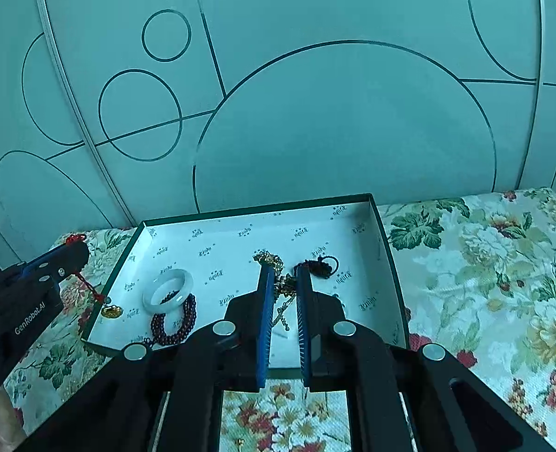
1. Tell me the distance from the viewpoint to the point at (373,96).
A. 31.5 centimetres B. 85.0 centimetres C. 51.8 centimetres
A. 31.5 centimetres
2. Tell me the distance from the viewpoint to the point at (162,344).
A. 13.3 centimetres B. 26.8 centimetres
B. 26.8 centimetres
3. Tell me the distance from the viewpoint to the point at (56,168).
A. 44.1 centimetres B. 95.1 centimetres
A. 44.1 centimetres
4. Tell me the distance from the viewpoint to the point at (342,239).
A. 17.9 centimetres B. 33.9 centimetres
B. 33.9 centimetres
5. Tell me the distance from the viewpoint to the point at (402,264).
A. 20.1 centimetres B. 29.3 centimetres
B. 29.3 centimetres
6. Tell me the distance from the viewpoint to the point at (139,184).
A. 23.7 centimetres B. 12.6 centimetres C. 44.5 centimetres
C. 44.5 centimetres
